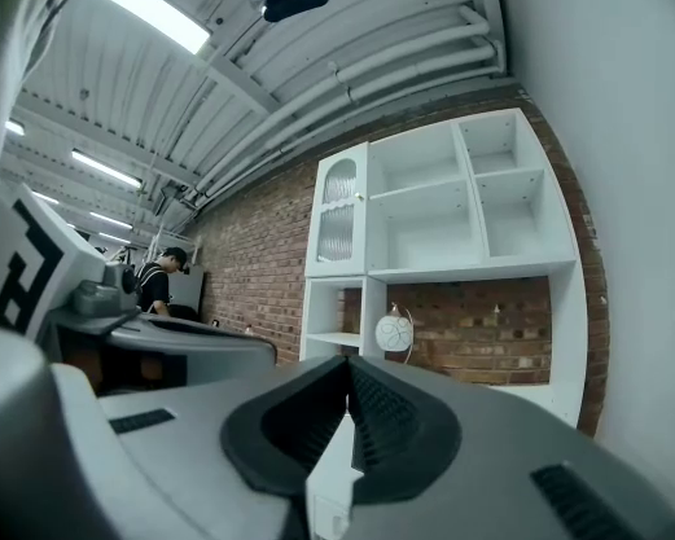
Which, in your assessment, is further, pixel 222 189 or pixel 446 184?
pixel 222 189

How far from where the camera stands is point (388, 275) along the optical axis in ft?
2.272

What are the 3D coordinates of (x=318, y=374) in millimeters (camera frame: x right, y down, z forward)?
(-10, 50, 88)

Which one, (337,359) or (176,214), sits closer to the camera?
(337,359)

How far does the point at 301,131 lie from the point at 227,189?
1587 millimetres

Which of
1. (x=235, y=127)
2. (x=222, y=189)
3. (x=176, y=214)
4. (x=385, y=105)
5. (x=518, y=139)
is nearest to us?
(x=518, y=139)

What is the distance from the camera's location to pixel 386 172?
98.9 cm

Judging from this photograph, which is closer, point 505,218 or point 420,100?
point 505,218

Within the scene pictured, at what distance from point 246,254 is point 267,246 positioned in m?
0.333

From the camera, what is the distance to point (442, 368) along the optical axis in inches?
29.20

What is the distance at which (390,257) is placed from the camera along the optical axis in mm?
924

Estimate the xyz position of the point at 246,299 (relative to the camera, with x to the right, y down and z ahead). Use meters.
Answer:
(-0.806, 0.268, 1.662)

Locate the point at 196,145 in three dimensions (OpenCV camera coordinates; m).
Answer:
(-1.834, -1.551, 1.938)

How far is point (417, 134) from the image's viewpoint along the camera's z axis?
0.711 m

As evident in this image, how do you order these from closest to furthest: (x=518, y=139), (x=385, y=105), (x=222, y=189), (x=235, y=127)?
(x=518, y=139)
(x=385, y=105)
(x=235, y=127)
(x=222, y=189)

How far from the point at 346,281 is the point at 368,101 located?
130.3 centimetres

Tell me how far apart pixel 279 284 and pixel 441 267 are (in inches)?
46.22

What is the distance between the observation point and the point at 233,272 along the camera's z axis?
190.2 cm

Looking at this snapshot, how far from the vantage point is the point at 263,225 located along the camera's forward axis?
1753 millimetres

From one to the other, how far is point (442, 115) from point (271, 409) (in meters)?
1.538

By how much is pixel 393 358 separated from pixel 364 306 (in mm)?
389

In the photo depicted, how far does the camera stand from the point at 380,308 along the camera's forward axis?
805 millimetres

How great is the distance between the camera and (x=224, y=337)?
0.391 feet
